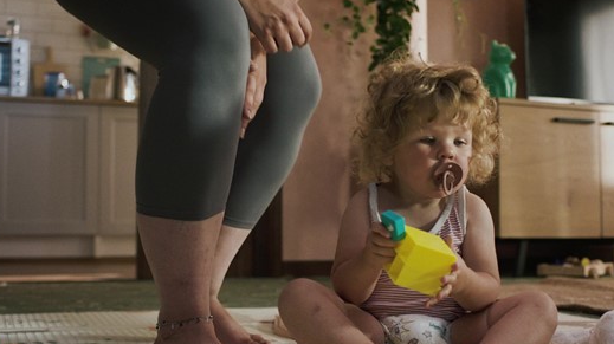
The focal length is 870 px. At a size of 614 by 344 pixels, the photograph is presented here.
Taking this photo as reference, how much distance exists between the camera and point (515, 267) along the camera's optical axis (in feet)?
9.52

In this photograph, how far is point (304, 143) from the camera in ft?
8.61

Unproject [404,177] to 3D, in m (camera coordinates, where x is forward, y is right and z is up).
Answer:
(0.94, 0.10, -0.01)

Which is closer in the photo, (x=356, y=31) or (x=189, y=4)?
(x=189, y=4)

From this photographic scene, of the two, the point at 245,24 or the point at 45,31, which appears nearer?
the point at 245,24

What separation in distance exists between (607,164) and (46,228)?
7.99ft

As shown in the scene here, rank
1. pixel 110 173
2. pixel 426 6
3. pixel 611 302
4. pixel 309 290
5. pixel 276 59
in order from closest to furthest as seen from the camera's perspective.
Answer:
1. pixel 309 290
2. pixel 276 59
3. pixel 611 302
4. pixel 426 6
5. pixel 110 173

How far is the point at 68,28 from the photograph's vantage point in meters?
4.69

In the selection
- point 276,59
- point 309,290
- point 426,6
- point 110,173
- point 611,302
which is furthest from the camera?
point 110,173

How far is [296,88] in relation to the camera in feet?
3.76

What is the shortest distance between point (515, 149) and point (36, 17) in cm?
292

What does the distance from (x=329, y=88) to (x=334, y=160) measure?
0.26 meters

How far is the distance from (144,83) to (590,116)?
1409 mm

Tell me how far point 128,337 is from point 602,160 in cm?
193

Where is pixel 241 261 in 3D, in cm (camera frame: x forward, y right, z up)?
(279, -21, -29)

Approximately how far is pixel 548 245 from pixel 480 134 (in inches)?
73.9

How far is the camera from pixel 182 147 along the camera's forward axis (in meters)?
0.90

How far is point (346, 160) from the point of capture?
2564 millimetres

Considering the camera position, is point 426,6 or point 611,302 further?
point 426,6

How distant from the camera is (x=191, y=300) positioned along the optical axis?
2.99 ft

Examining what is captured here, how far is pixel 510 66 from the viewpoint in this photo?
2.97 m

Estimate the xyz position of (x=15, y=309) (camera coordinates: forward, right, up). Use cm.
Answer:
(176, -58, -27)

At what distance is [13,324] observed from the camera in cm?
137
